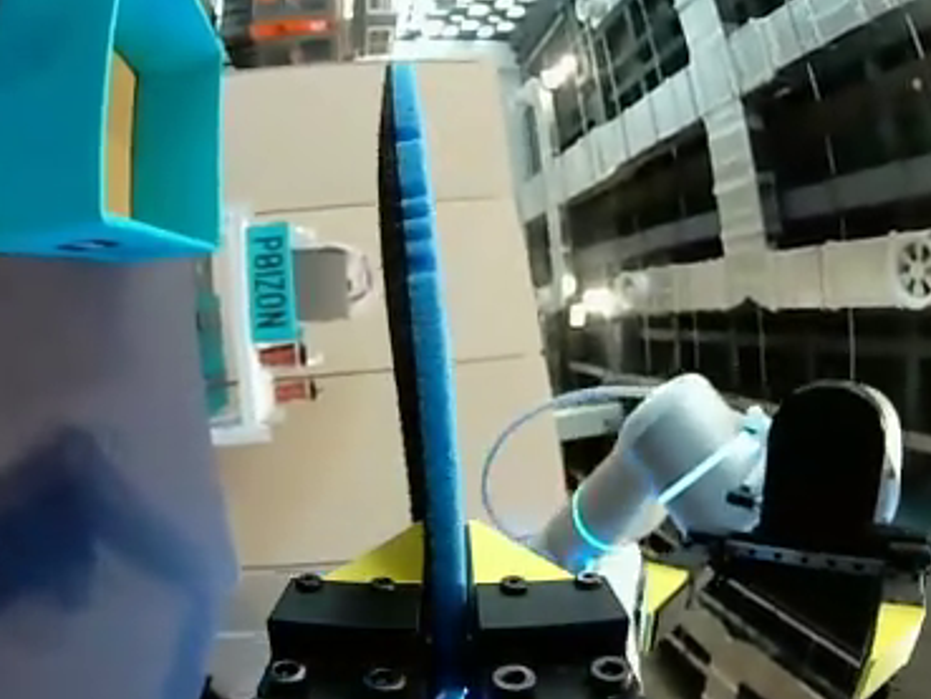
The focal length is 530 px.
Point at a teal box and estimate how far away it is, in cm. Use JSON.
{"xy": [268, 243], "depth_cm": 171.1}
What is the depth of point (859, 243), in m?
3.099
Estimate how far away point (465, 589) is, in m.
0.088
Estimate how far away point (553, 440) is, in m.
2.286
